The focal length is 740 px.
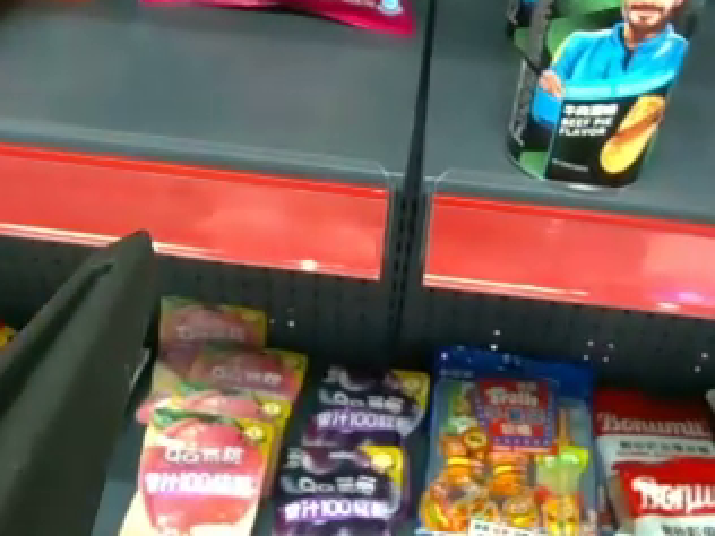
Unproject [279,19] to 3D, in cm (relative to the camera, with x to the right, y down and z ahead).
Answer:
(-4.6, -15.2, 45.9)

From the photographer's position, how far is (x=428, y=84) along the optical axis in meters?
0.405

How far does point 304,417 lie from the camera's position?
2.325 ft

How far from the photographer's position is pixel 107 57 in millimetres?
401

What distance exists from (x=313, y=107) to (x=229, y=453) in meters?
0.377

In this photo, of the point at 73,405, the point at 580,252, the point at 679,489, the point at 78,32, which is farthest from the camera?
the point at 679,489

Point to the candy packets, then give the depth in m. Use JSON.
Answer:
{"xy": [326, 498], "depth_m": 0.637}

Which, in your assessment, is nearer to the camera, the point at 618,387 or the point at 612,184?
the point at 612,184

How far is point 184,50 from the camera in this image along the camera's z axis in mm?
414

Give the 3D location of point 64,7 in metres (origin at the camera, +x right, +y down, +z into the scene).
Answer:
(-0.173, -0.155, 0.455)

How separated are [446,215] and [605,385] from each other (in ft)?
1.707

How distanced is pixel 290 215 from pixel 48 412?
0.231 meters

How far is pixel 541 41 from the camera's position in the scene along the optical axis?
0.302m

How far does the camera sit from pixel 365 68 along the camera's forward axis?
408mm

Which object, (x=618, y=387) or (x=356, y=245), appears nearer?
(x=356, y=245)

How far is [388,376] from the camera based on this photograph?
0.741 m

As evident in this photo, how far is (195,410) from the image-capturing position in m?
0.680

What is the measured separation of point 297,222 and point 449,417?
0.415 metres
